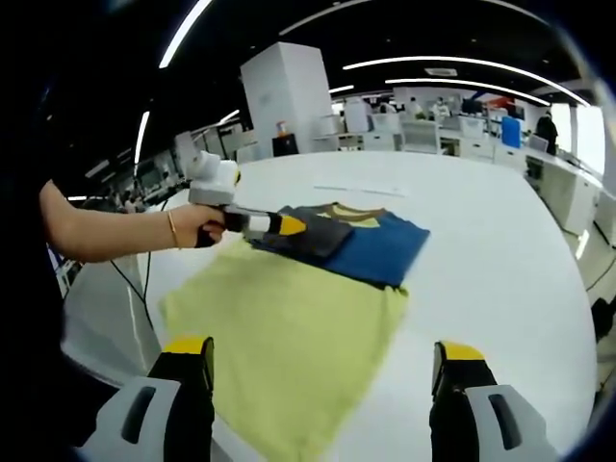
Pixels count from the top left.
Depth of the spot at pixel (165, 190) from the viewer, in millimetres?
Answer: 3857
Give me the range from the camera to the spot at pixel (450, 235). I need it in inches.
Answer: 12.0
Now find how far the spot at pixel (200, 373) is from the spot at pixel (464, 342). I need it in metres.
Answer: 0.227
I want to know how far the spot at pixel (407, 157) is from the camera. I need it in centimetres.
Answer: 79.6
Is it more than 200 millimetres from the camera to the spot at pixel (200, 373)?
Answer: no
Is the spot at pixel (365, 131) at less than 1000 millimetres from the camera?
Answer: no
